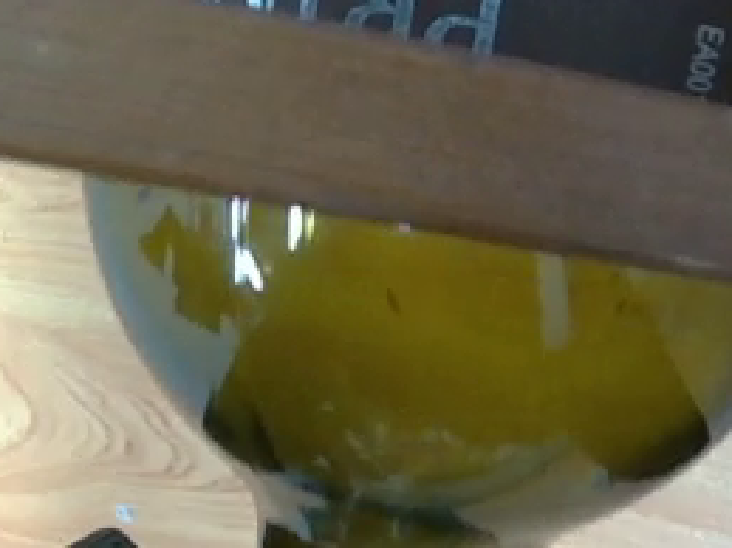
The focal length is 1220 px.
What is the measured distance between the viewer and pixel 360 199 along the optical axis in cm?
5.9

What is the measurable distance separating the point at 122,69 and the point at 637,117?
0.02 metres

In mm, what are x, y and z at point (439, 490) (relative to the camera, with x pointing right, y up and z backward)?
(6, -18, -102)

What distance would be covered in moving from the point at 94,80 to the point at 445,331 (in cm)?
4.4

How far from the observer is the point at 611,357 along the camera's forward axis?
95mm

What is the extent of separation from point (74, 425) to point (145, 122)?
1.151ft

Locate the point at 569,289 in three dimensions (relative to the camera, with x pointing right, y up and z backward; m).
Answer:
(0.016, -0.001, -0.092)

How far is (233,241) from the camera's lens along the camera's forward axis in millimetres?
100

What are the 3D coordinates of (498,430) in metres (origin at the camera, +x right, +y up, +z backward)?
(0.011, -0.013, -0.097)

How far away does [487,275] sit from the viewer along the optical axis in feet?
0.30

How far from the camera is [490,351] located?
0.310ft

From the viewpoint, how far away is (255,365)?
102 millimetres

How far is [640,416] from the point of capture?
0.325 ft

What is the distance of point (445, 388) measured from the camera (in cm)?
9.6

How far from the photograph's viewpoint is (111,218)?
0.11m
